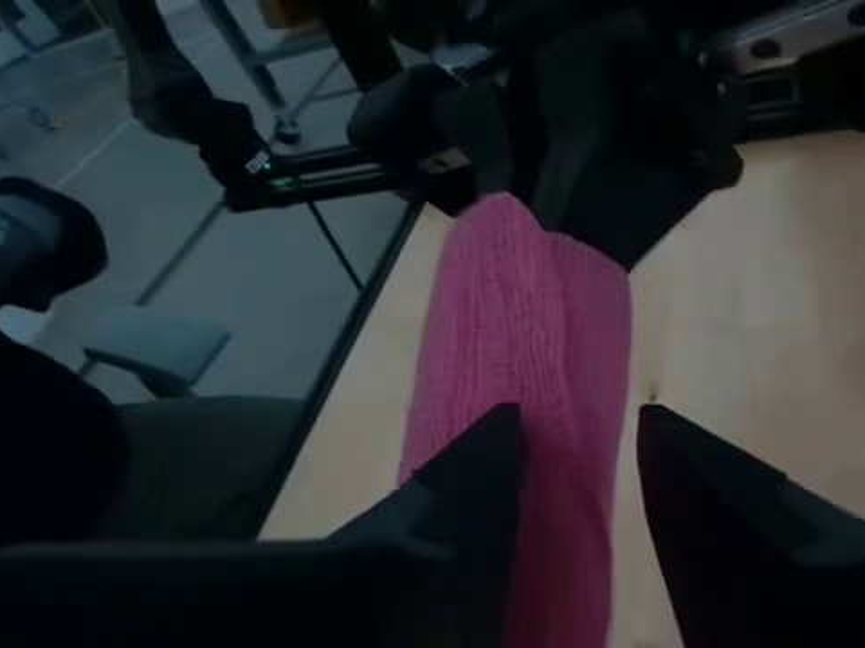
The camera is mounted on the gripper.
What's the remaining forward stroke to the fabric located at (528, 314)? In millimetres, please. 13 millimetres
